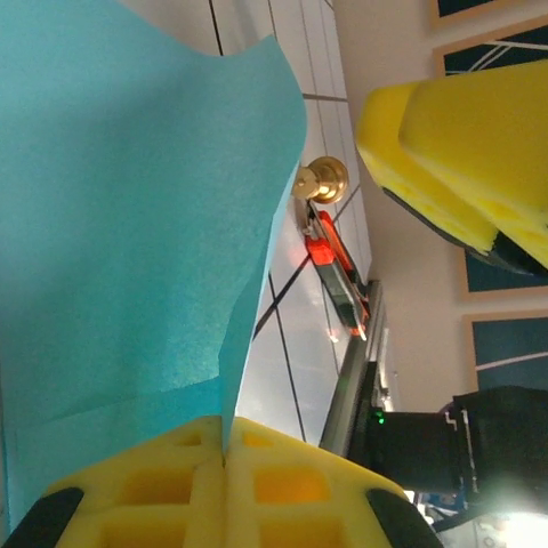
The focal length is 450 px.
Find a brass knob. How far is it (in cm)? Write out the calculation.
Location: (322, 183)
Edge pixels: (316, 202), (327, 157)
Size in pixels = √((327 - 316)² + (202 - 157)²) = 46 px
True size ≈ 3.0 cm
Distance = focal length × true size / size in pixels = 450 × 3.0 / 46 = 29.3 cm
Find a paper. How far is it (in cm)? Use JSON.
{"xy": [142, 153], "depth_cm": 12.6}
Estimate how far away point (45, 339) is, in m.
0.090
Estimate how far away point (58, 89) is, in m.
0.100
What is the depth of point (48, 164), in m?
0.096
